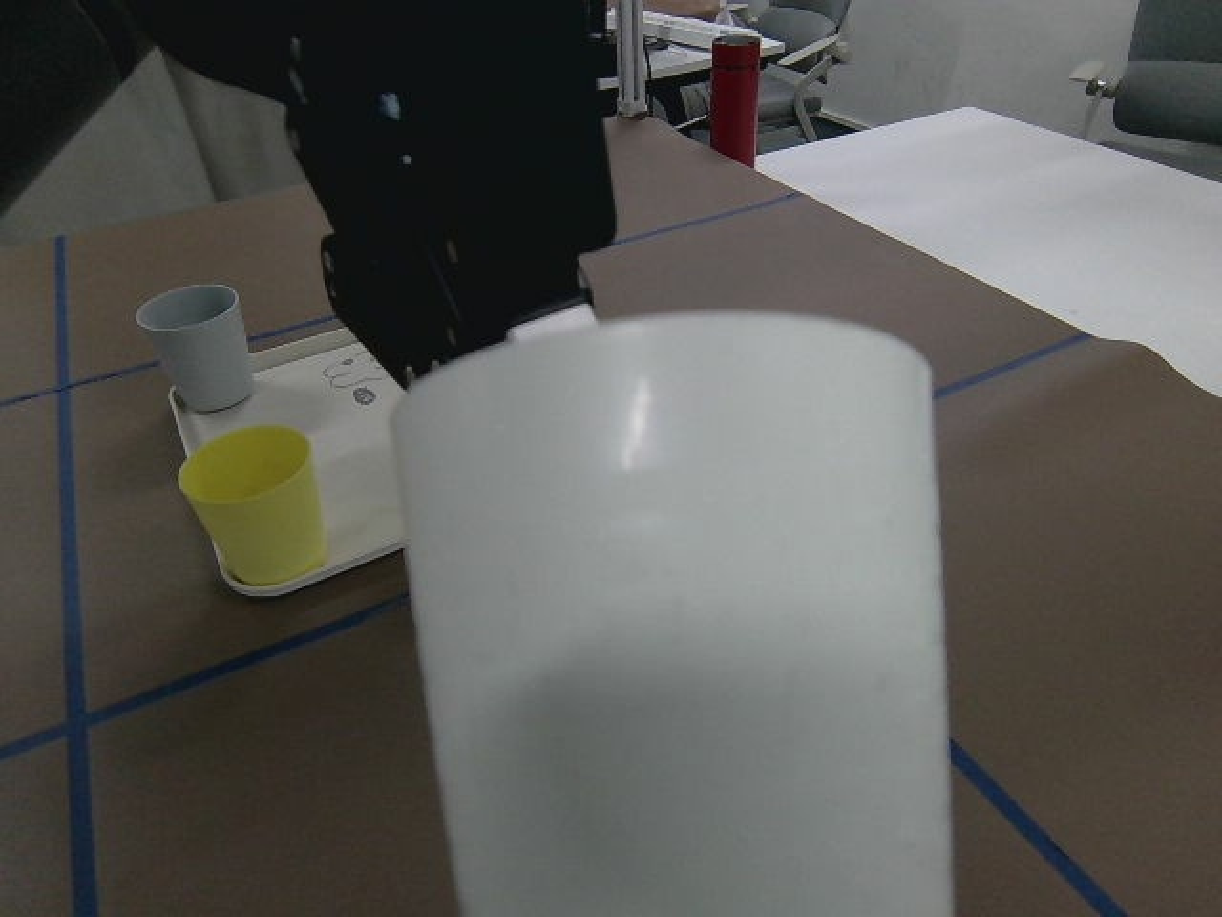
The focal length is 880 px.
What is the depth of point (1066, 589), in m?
0.526
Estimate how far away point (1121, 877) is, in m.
0.388
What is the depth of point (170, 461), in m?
0.678
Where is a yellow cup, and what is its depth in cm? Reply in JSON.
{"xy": [243, 520], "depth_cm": 51.2}
